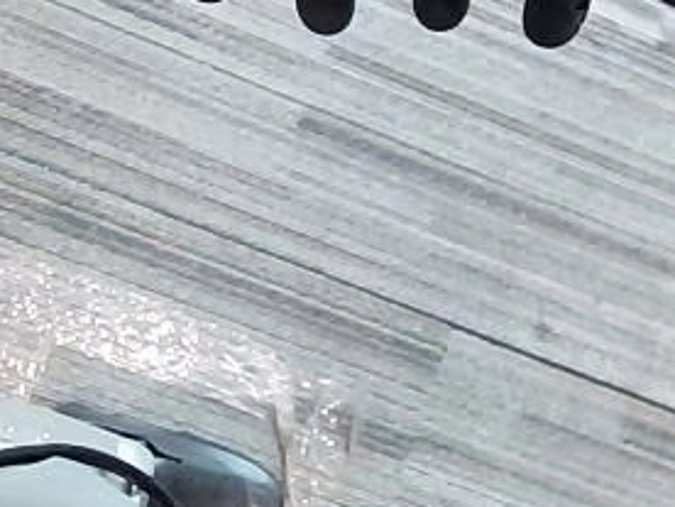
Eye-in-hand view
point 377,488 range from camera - 57.1 centimeters
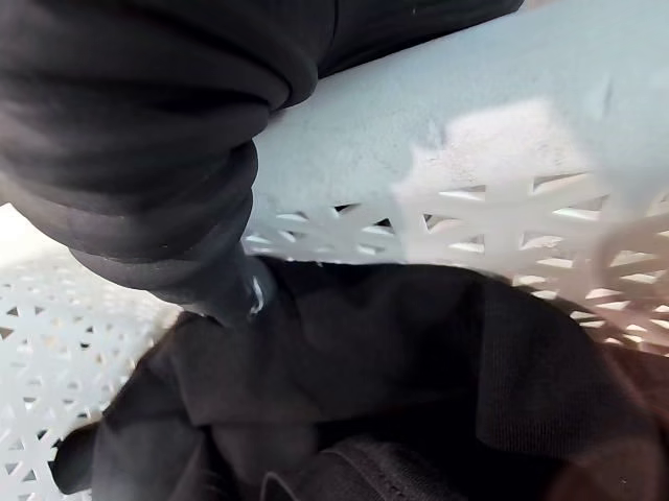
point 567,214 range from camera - 7.7 centimeters
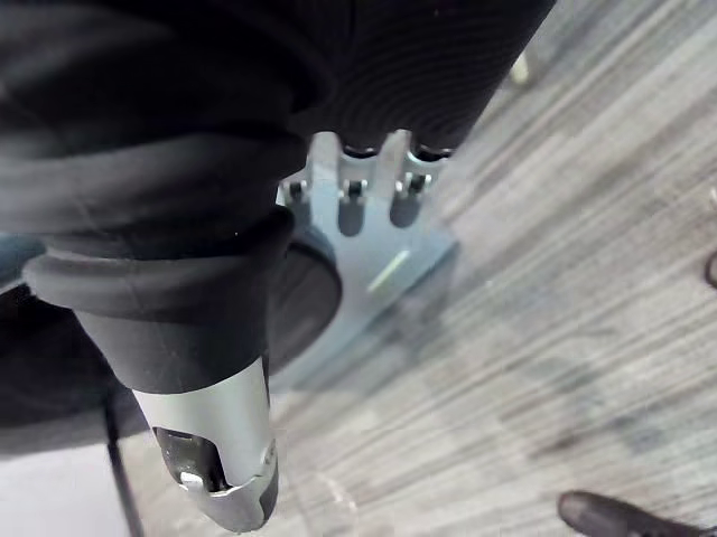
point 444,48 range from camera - 6.3 centimeters
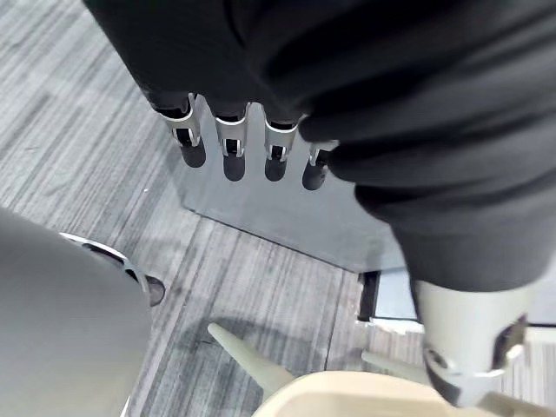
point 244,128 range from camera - 14.8 centimeters
